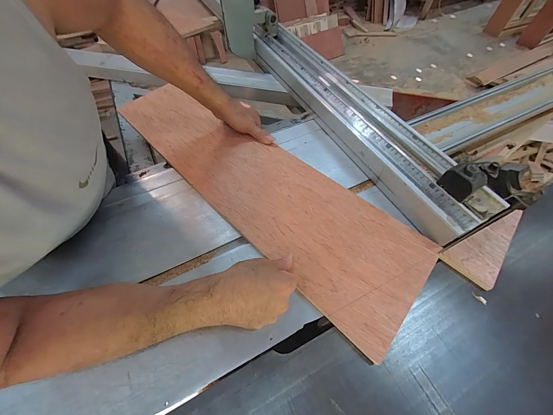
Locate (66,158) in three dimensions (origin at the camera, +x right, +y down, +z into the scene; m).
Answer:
(-0.210, -0.049, 0.235)

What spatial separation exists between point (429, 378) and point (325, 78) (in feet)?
1.889

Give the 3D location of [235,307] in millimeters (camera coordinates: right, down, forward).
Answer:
(-47, 115, 271)

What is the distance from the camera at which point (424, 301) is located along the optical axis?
34.0 centimetres

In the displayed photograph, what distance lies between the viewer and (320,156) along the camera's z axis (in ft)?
1.627

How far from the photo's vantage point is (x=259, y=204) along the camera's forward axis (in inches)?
16.55

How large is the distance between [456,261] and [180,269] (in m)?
0.434

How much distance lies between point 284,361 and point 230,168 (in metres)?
0.336

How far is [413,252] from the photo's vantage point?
36.7 cm

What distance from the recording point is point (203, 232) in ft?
1.332

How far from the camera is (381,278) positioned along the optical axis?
0.344 m

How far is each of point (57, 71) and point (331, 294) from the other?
1.215ft

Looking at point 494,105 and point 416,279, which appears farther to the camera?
point 494,105

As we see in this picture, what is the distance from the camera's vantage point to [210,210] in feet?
1.403

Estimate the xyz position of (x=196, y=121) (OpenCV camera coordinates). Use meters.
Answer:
(-0.181, -0.195, 0.532)

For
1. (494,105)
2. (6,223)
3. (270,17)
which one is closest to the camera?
(6,223)

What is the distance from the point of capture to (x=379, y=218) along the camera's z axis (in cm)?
40.2

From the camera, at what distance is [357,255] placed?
14.40 inches

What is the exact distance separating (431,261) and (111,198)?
560mm

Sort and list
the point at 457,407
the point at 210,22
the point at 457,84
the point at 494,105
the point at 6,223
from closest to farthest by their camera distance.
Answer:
the point at 6,223
the point at 457,407
the point at 494,105
the point at 210,22
the point at 457,84

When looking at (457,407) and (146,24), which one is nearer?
(457,407)

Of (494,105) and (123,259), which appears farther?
(494,105)

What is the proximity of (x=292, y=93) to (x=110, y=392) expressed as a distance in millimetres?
655
